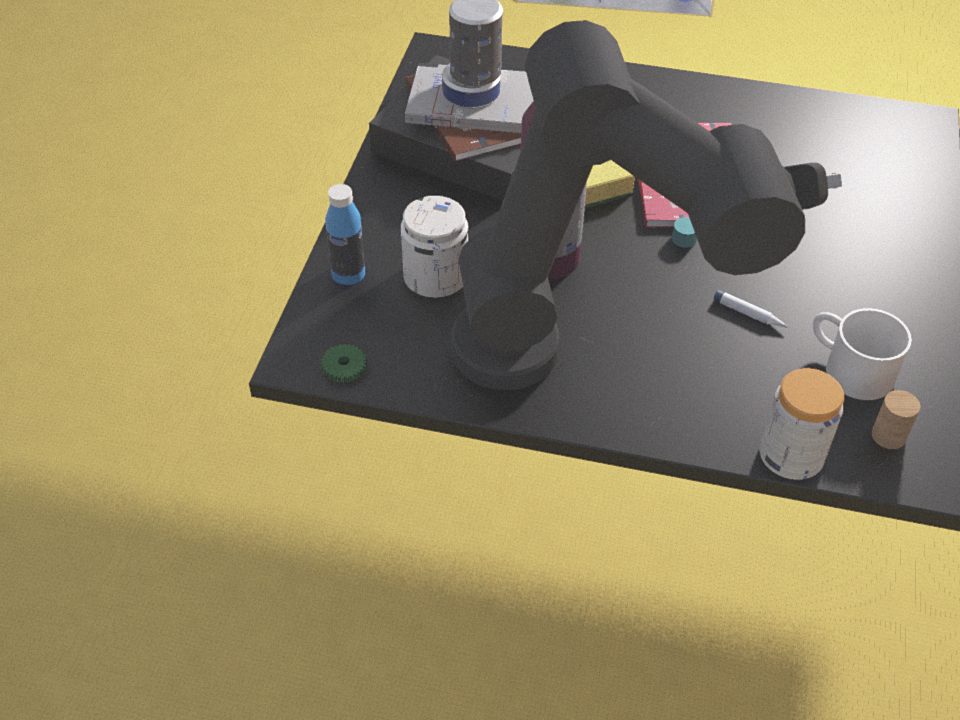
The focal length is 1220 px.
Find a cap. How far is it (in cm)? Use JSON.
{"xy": [684, 233], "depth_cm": 168.4}
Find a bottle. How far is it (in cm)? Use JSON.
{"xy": [344, 236], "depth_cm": 158.3}
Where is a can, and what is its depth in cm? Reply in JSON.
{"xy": [475, 41], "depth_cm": 168.2}
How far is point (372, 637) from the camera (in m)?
2.09
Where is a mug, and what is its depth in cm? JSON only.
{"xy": [870, 341], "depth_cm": 155.9}
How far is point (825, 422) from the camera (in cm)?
136.2
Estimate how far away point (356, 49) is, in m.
3.23
